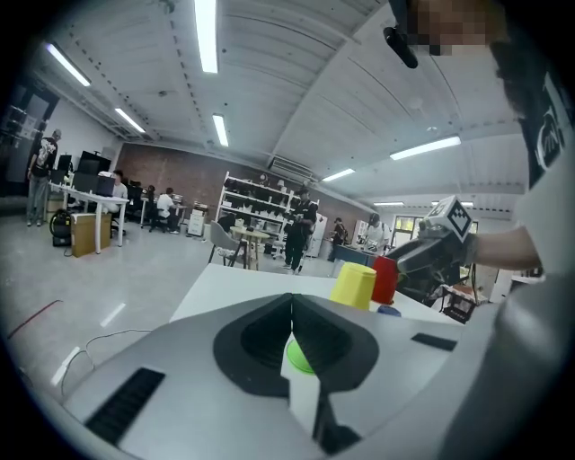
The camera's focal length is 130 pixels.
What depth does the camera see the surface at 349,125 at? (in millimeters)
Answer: About 1945 millimeters.
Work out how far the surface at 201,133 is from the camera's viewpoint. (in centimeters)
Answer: Somewhere near 273.3 centimeters.
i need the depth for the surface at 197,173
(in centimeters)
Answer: The surface at 197,173 sits about 368.1 centimeters away.
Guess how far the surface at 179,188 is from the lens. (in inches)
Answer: Close to 138.3 inches.
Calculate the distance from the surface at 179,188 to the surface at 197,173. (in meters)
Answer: ~0.735 meters
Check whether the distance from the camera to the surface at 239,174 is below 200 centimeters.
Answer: No
